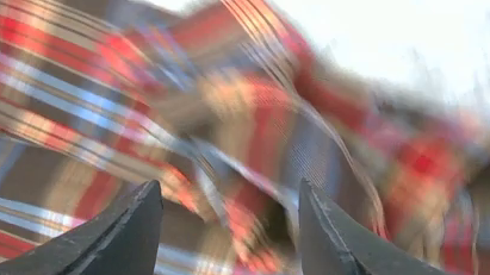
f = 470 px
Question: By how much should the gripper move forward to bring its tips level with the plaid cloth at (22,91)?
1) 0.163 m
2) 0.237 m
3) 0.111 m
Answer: 1

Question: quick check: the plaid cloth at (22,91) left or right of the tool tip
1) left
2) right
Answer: 1

